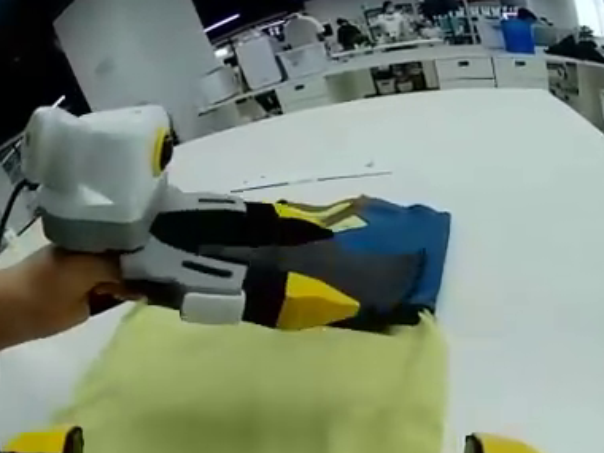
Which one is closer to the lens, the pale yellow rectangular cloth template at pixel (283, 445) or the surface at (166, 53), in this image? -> The pale yellow rectangular cloth template at pixel (283, 445)
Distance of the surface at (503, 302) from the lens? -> 22.9 cm
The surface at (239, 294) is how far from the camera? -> 14.6 cm
